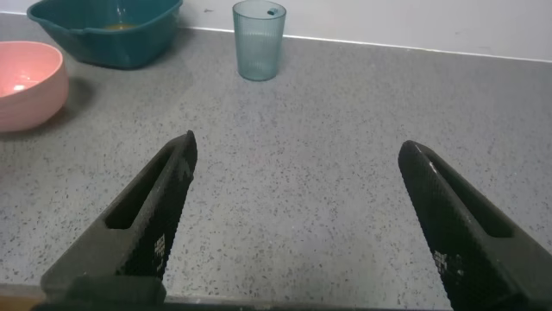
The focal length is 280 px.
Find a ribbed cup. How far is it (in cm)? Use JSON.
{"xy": [260, 47], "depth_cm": 44.0}
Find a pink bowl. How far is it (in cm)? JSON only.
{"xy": [33, 73], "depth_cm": 39.3}
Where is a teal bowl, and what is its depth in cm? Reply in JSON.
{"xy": [114, 34], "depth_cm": 41.5}
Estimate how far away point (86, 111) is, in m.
0.405
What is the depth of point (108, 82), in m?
0.460
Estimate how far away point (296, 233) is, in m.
0.290
